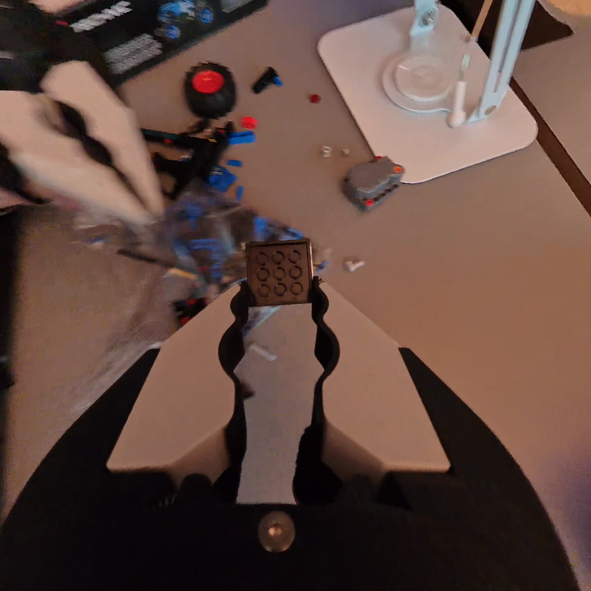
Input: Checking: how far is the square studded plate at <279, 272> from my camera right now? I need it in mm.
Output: 152 mm, roughly.
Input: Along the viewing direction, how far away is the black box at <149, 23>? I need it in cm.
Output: The camera is 34.7 cm from the black box at <149, 23>.
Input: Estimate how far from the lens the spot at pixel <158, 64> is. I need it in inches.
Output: It's 15.0 in away.
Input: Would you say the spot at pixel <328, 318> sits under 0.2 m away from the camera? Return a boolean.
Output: true
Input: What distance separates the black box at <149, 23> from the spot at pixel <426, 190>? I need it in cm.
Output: Looks like 34.4 cm.
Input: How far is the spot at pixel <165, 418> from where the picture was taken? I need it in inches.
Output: Roughly 2.7 in.
